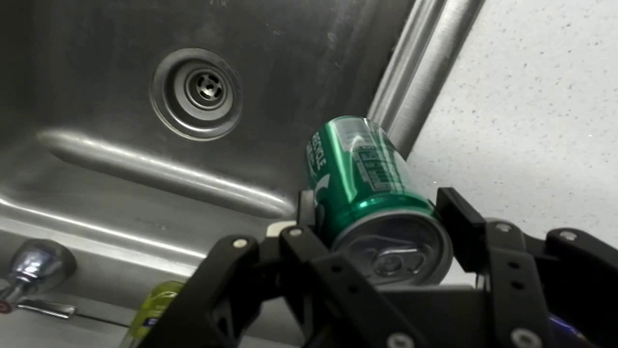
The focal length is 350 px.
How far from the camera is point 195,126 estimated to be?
17.87 inches

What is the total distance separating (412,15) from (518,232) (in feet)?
0.79

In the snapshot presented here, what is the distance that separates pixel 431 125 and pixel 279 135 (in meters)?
0.20

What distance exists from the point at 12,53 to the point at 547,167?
0.53 m

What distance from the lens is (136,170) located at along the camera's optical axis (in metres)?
0.46

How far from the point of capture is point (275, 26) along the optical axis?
0.40 meters

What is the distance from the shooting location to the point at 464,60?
0.30m

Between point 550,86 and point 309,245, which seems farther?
point 550,86

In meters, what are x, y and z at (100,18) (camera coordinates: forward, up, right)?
(0.397, 0.175, -0.236)

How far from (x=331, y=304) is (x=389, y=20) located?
1.136 feet

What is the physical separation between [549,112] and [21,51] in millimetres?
512

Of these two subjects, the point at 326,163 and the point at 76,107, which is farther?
the point at 76,107

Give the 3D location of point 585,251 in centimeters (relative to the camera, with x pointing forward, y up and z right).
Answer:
(10.9, -2.4, 8.4)

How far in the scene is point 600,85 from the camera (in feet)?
1.01

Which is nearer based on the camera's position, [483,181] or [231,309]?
[231,309]

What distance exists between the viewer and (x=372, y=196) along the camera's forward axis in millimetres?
145

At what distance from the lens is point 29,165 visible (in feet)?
1.32

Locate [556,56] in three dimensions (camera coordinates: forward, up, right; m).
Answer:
(0.299, 0.100, 0.206)

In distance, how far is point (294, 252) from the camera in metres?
0.11

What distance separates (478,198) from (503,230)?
258mm

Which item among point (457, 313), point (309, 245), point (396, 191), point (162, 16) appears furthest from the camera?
point (162, 16)

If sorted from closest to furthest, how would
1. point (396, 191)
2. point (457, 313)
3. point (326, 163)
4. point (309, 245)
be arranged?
point (457, 313), point (309, 245), point (396, 191), point (326, 163)

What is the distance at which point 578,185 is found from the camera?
0.35 m
